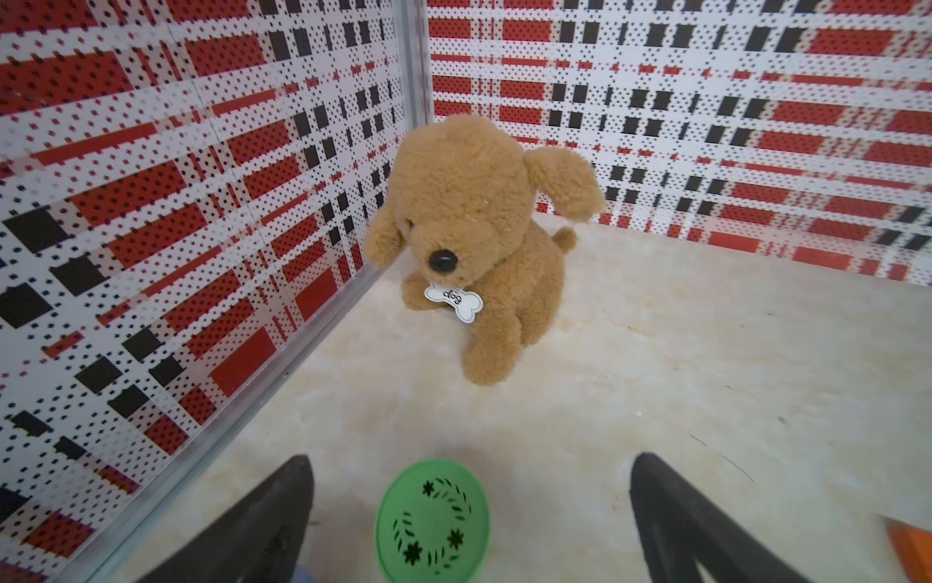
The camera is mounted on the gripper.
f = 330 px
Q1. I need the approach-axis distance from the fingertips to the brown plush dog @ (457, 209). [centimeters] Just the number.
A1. 15.7

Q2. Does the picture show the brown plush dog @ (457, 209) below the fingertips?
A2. no

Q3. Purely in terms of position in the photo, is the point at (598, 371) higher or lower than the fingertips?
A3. higher

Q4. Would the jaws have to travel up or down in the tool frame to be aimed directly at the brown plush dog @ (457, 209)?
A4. up

